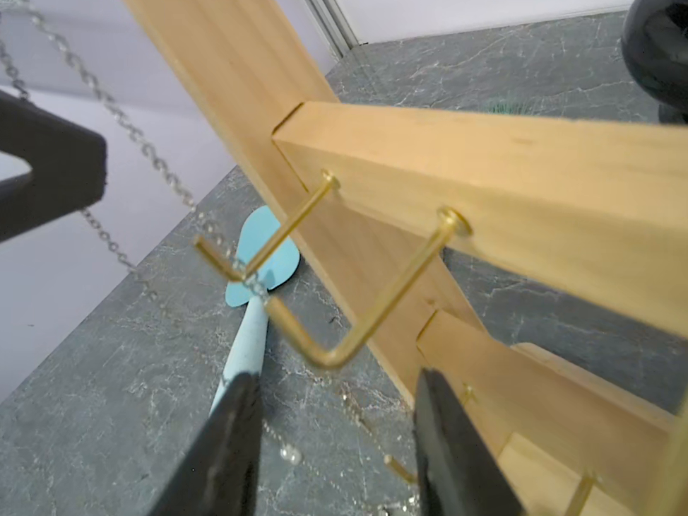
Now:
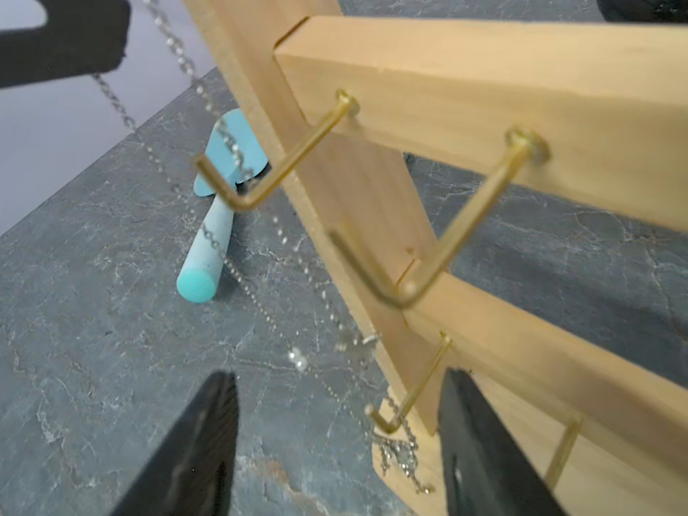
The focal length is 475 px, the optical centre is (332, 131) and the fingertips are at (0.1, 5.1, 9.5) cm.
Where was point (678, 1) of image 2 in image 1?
out of view
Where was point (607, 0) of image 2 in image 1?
[636, 64]
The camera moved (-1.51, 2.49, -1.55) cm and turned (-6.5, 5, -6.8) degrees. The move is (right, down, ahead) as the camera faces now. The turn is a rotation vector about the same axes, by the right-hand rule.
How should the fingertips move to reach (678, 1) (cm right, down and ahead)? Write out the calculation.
In image 1: out of view, so can't triangulate
Estimated depth: about 20.8 cm
Right of the camera: about 15.2 cm
Down from the camera: about -5.3 cm
From the fingertips = (right, down, depth) - fingertips = (15.2, -5.3, 20.8) - (0.1, 5.1, 9.5) = (15.1, -10.4, 11.3) cm
Between the fingers? no
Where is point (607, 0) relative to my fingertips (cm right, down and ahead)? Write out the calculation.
In image 1: (636, 64)
Lens distortion: small, but non-square pixels can throw off triangulation
Estimated depth: about 23.9 cm
Right of the camera: about 13.9 cm
Down from the camera: about -6.1 cm
From the fingertips = (right, down, depth) - fingertips = (13.9, -6.1, 23.9) - (0.1, 5.1, 9.5) = (13.8, -11.2, 14.4) cm
Between the fingers? no
